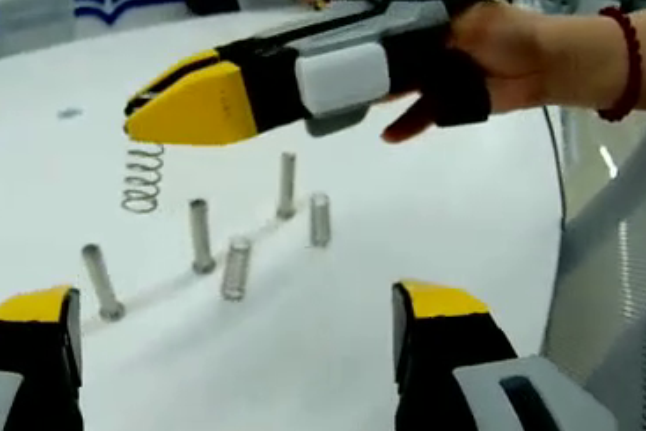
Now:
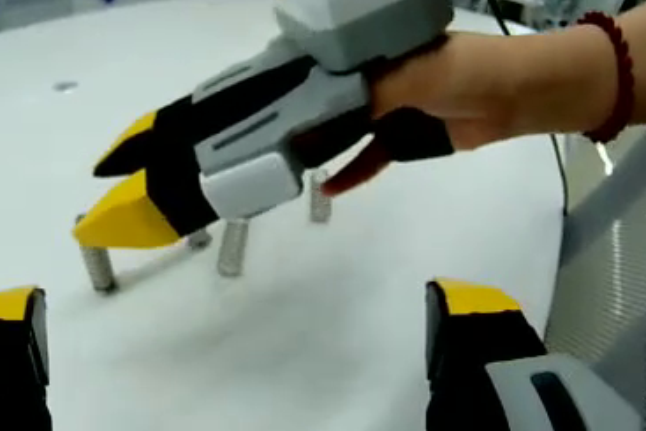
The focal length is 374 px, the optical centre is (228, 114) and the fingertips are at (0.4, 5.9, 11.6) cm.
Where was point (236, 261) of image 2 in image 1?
[239, 286]
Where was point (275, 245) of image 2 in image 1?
[278, 268]
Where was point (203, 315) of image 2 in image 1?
[208, 337]
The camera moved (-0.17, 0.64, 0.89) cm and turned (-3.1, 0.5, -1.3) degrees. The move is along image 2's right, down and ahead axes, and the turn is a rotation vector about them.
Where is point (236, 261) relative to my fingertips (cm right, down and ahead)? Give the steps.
Same point in image 1: (239, 286)
Lens distortion: too large to triangulate
Depth by eye: about 22.7 cm
Right of the camera: about 0.5 cm
Down from the camera: about 9.5 cm
Offset = (right, down, depth) - fingertips = (0.5, 9.5, 22.7) - (0.4, 5.9, 11.6) = (0.1, 3.6, 11.1) cm
Between the fingers? no
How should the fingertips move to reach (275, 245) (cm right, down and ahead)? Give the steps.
Same point in image 1: (278, 268)
Lens distortion: small
Without the rotation = (278, 268) rotated by (3.1, -0.5, 1.3) degrees = (270, 246)
Shift in x = 270 - 275 = -5 px, too small to triangulate
Depth by eye: about 24.6 cm
Right of the camera: about 3.2 cm
Down from the camera: about 9.1 cm
Offset = (right, down, depth) - fingertips = (3.2, 9.1, 24.6) - (0.4, 5.9, 11.6) = (2.8, 3.2, 13.0) cm
Between the fingers? no
